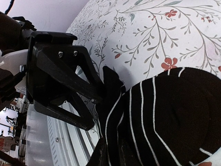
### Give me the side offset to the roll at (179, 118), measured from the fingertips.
Close to 5 centimetres right.

